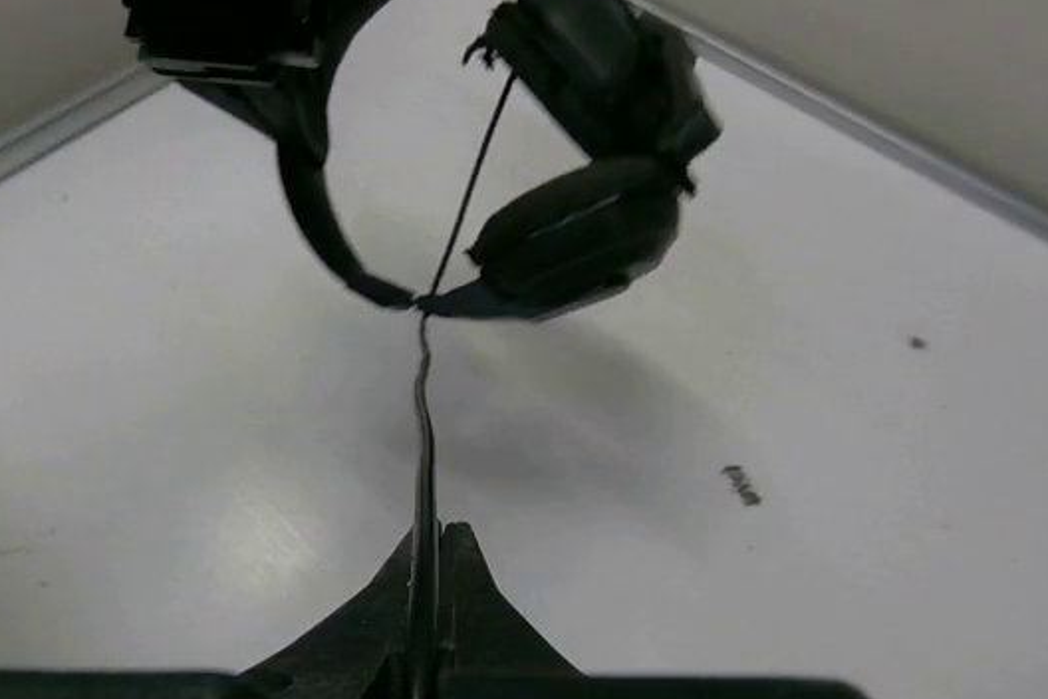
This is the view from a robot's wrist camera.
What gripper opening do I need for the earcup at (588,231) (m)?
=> 0.052m.
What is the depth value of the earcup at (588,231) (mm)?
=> 314mm.
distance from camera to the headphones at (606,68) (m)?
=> 0.310m.
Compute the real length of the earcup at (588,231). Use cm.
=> 8.8cm.
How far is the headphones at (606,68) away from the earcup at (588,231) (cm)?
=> 6.5cm.
